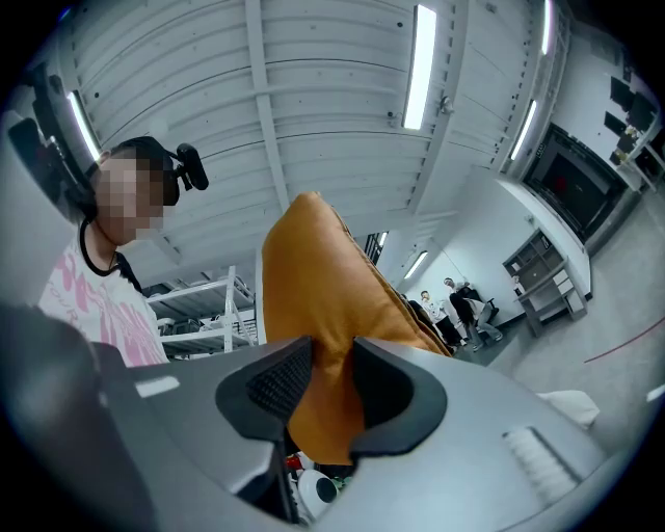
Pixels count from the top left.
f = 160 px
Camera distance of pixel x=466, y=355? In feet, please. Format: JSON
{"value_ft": 6.5}
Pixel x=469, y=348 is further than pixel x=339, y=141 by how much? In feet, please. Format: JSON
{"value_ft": 2.5}
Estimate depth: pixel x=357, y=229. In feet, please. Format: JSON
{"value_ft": 7.6}
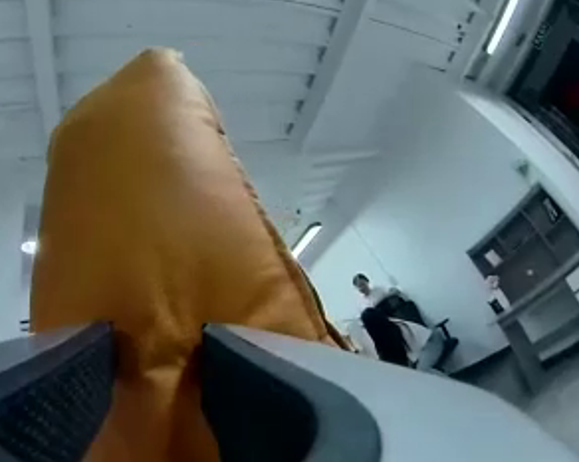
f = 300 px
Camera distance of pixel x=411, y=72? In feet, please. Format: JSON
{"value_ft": 9.8}
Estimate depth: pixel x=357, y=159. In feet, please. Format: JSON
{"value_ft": 12.4}
